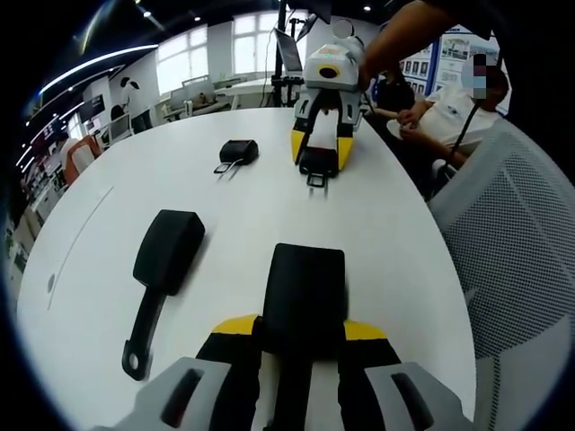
For this image, determine the depth of point x=198, y=87. Round it.
Answer: 220cm.
How far off is point x=314, y=255 from point x=312, y=365? Round it.
Answer: 7cm.
How far apart are point x=283, y=294 and point x=384, y=342 in real space, point to point? Round it.
Answer: 6cm.
How far do you reckon point x=198, y=87 is from point x=170, y=236? Round it.
Answer: 355cm.
How far away does point x=314, y=255 sit from the point where this was shot? Round it.
Answer: 12cm.
Depth to point x=428, y=255, please. Round it.
Answer: 16cm.
Depth comparison between point x=384, y=342 and point x=170, y=236: which is farther?
Answer: Point x=170, y=236.
